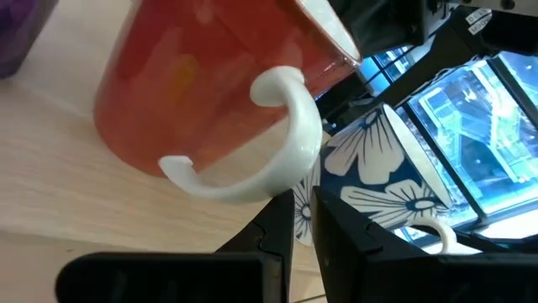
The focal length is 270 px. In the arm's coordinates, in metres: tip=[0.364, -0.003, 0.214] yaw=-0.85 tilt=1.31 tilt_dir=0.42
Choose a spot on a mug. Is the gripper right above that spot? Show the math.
Mug: pixel (217, 61)
Where the gripper would land: (187, 259)
Gap right in the picture ≈ -0.055 m, after correcting for the viewing angle (in raw pixels, the point is right of the landing spot)
Gap up in the picture ≈ 0.022 m
Picture right, in the arm's axes = (cos(yaw), sin(yaw)) = (cos(-0.85), sin(-0.85)) = (0.660, -0.751)
Picture up, in the arm's axes = (-sin(yaw), cos(yaw)) = (0.751, 0.660)
Move = gap right · picture right + gap up · picture up = -0.055 · (0.660, -0.751) + 0.022 · (0.751, 0.660) = (-0.020, 0.056) m
New position = tip + move = (0.364, -0.003) + (-0.020, 0.056) = (0.344, 0.053) m
Length of the move = √((-0.020)² + 0.056²) = 0.059 m
Lined up (within 0.02 m)? 0.059 ≥ 0.02, so no
